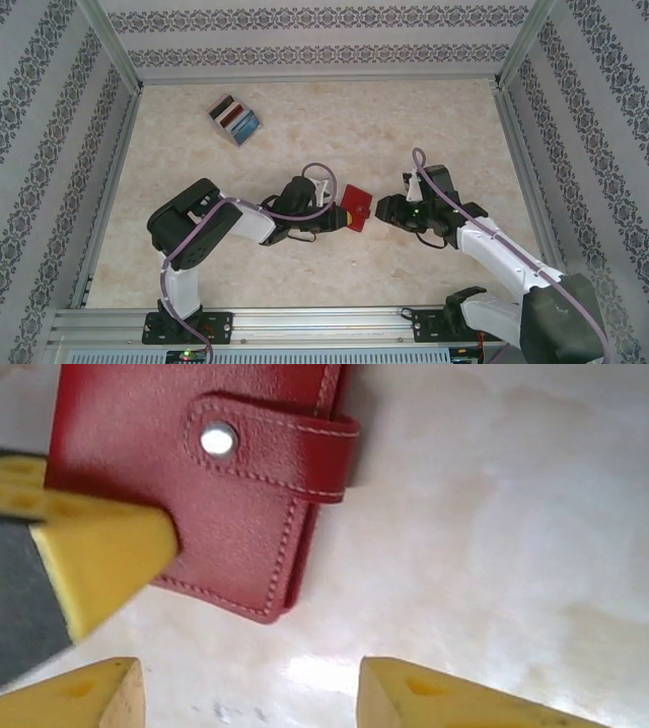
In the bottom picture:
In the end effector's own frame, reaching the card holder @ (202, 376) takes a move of 1 centimeter left, 2 centimeters up and 8 centimeters forward.
